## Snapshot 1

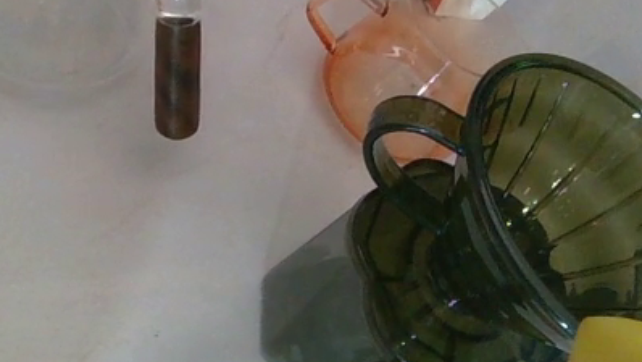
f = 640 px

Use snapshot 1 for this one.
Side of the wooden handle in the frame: left.
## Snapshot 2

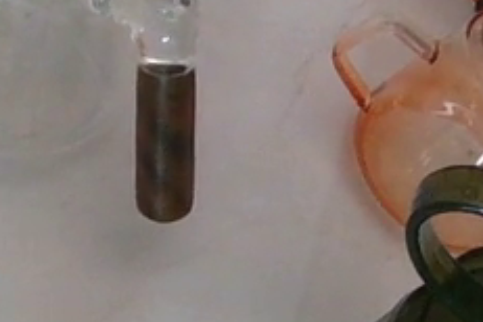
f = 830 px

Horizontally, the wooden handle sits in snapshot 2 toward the left.
